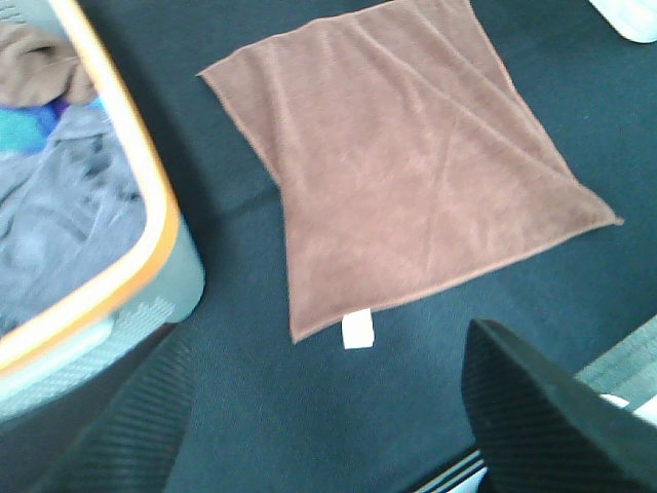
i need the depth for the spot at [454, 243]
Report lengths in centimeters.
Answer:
49.4 cm
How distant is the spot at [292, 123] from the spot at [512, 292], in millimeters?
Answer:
277 mm
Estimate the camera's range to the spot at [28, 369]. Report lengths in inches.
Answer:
12.2 in
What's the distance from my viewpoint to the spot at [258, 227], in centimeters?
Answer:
49.6 cm
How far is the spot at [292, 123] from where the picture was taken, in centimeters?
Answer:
53.3 cm
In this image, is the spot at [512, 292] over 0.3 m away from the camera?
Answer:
yes
